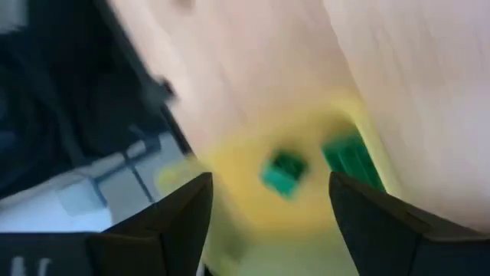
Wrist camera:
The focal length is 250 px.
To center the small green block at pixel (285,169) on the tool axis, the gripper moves 2.3 centimetres to the right and 4.5 centimetres down.
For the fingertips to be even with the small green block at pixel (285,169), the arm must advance 9.8 centimetres.
